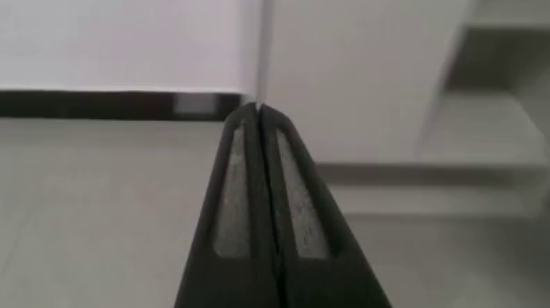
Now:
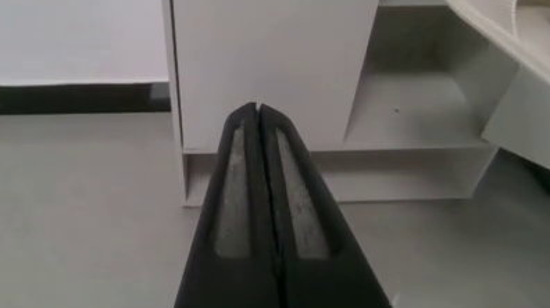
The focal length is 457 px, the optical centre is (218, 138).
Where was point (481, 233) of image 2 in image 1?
[543, 253]
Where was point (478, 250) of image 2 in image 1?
[542, 270]
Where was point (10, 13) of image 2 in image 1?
[87, 22]
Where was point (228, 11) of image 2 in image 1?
[320, 26]
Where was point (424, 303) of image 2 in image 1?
out of view
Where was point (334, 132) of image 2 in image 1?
[404, 147]
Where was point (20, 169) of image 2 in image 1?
[87, 172]
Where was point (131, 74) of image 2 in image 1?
[195, 84]
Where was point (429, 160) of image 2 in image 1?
[489, 178]
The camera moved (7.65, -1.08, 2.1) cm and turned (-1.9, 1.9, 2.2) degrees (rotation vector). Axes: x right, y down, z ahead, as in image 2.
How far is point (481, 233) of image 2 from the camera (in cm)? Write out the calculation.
Same point in image 1: (543, 253)
Lens distortion: too large to triangulate
Depth by eye: about 65.2 cm
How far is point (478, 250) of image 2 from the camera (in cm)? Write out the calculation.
Same point in image 1: (542, 270)
Lens distortion: too large to triangulate
Depth by eye: about 63.2 cm
